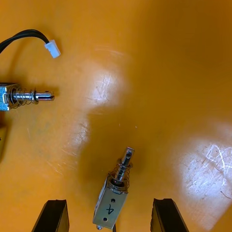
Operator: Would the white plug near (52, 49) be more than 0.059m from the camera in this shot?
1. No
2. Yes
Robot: 2.
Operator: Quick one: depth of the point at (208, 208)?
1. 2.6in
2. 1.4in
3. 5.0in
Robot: 3.
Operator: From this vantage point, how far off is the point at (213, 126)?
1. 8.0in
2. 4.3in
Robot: 2.
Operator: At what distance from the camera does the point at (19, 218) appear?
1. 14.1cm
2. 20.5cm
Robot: 1.
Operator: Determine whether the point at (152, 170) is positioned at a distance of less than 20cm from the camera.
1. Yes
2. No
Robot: 1.
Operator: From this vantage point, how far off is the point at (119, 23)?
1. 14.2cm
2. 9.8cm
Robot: 2.
